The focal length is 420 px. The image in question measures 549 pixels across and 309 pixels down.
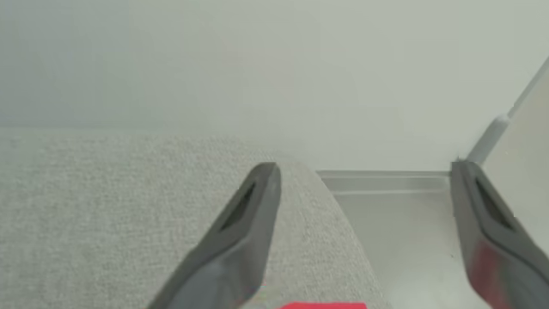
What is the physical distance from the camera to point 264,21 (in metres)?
0.576

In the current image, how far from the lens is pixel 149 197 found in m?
0.288

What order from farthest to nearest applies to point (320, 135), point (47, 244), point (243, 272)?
point (320, 135) → point (47, 244) → point (243, 272)

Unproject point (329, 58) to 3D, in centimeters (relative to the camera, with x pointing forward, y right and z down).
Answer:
(64.1, 8.4, -14.8)

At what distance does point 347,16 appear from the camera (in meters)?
0.597

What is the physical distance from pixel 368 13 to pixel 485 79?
307mm

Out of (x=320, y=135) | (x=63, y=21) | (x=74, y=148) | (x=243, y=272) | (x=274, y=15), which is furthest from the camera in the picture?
(x=320, y=135)

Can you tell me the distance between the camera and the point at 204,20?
55.9cm

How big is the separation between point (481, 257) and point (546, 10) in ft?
2.530

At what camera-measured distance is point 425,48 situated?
2.189 feet

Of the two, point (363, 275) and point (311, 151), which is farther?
point (311, 151)

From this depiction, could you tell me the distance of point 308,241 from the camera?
0.298 metres

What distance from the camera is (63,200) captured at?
0.271 metres

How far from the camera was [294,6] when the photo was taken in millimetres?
570

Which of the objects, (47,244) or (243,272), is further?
(47,244)

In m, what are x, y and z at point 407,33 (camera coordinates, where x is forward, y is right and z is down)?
(0.640, 0.209, -0.191)

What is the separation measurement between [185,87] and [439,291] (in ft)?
1.805

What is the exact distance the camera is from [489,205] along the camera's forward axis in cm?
8.5

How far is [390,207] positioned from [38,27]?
657 millimetres

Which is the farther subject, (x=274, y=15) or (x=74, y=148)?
(x=274, y=15)

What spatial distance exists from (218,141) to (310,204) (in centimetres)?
9.1

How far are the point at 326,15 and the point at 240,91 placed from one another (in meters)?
0.170

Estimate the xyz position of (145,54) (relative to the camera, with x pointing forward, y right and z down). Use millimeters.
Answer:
(575, -162, -129)
